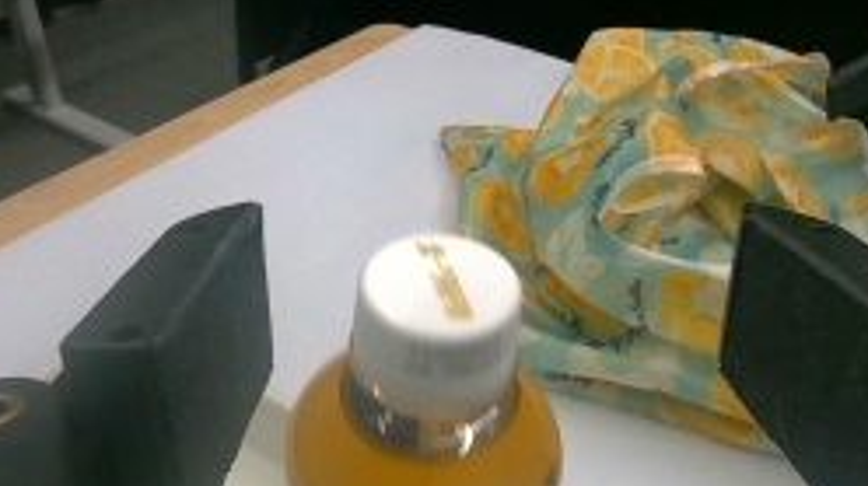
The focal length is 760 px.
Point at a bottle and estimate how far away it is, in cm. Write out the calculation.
Location: (425, 473)
Endpoints: (288, 465), (561, 465)
Span in pixels = 561 - 288 = 273 px
True span: about 5.6 cm
Depth = focal length * true span / span in pixels = 760 * 5.6 / 273 = 15.6 cm
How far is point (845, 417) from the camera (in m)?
0.09
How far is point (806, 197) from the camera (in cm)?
39.9
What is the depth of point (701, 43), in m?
0.43
